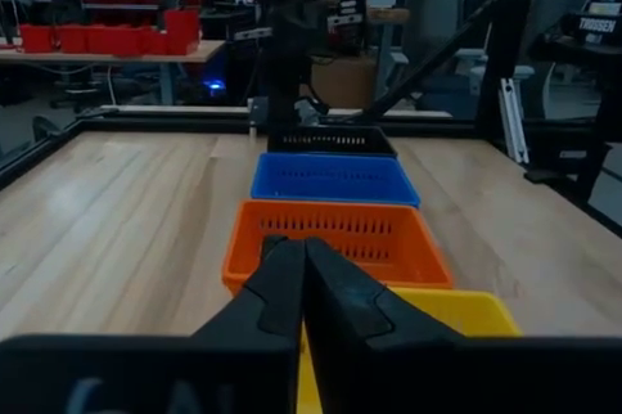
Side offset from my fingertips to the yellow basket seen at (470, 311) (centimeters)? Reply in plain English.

The horizontal offset in the image from the tool tip to the yellow basket seen at (470, 311) is 10.9 centimeters right.

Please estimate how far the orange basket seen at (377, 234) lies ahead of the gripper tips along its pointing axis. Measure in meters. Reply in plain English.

The along-axis distance from the fingertips to the orange basket seen at (377, 234) works out to 0.233 meters.

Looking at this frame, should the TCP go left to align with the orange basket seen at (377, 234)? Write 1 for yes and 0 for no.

0

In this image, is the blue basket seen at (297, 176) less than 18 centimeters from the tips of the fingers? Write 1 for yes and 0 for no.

0

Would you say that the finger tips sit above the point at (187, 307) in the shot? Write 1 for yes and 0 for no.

1.

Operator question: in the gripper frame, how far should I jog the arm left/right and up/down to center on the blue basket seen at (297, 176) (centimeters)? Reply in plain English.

To center the blue basket seen at (297, 176) on the tool axis, the gripper moves 1.9 centimeters right and 9.7 centimeters down.

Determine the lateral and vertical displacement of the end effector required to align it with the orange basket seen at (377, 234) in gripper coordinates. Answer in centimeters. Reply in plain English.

To line the gripper up with the orange basket seen at (377, 234) in its own frame, it should move 8.2 centimeters right and 10.9 centimeters down.

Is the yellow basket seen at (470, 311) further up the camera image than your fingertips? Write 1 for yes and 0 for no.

0.

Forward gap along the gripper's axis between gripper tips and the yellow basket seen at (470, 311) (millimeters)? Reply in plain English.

The approach-axis offset between the TCP and the yellow basket seen at (470, 311) is 111 millimeters.

